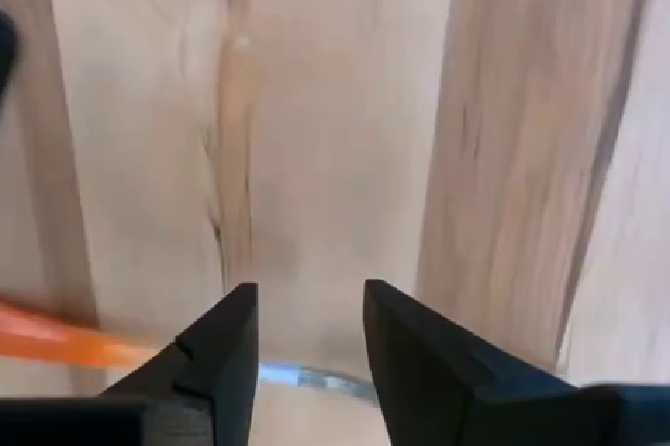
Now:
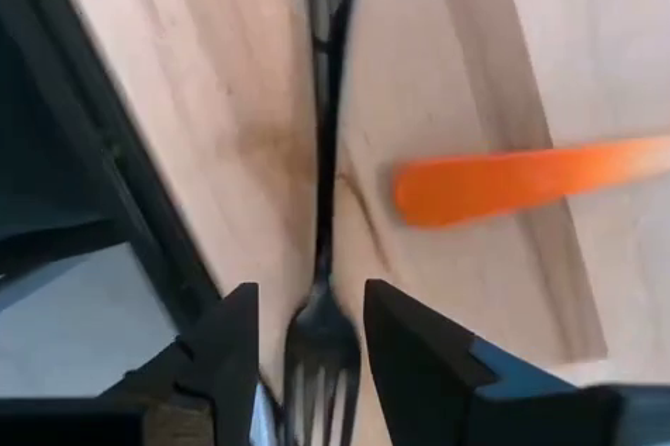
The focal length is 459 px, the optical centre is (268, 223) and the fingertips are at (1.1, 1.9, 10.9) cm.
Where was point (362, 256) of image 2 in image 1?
out of view
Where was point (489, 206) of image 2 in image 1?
[36, 353]
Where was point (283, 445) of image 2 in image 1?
out of view
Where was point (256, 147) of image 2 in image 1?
out of view
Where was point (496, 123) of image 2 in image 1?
[56, 281]
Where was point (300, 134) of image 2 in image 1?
out of view
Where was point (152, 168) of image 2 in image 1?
out of view
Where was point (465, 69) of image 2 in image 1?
[36, 226]
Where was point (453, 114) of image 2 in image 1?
[25, 268]
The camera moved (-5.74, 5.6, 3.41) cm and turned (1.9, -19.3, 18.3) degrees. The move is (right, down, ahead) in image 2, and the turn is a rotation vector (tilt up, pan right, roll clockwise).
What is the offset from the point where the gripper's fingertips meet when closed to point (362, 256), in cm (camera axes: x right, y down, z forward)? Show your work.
Same point in image 1: out of view, so can't triangulate
Depth ≈ 12.5 cm
Right of the camera = (x − centre x) × depth ÷ focal length = (362 − 268) × 12.5 ÷ 459 = 2.6 cm
Down from the camera = (y − centre y) × depth ÷ focal length = (256 − 223) × 12.5 ÷ 459 = 0.9 cm
From the fingertips = (right, down, depth) − fingertips = (2.6, 0.9, 12.5) − (1.1, 1.9, 10.9) = (1.5, -1.0, 1.6) cm
Between the fingers? no
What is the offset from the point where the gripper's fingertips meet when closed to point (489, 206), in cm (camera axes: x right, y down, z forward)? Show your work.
Same point in image 1: (36, 353)
Lens distortion: small
With the camera's turn undone = (36, 353) rotated by (-1.9, 19.3, -18.3) degrees = (253, 396)
Parallax in x = 253 − 489 = -236 px
Pixels from centre = 253 − 268 = -15 px
Depth = (focal length × move right − pixels from centre × move ahead) ÷ parallax = (459 × (-5.74) − (-15) × 3.41) ÷ (-236) = (-2634.66 − (-51.15)) ÷ (-236) = -2583.51 ÷ (-236) = 10.9 cm
Right of the camera = (x − centre x) × depth ÷ focal length = (489 − 268) × 10.9 ÷ 459 = 5.2 cm
Down from the camera = (y − centre y) × depth ÷ focal length = (206 − 223) × 10.9 ÷ 459 = -0.4 cm
From the fingertips = (right, down, depth) − fingertips = (5.2, -0.4, 10.9) − (1.1, 1.9, 10.9) = (4.1, -2.3, 0.0) cm
Between the fingers? no
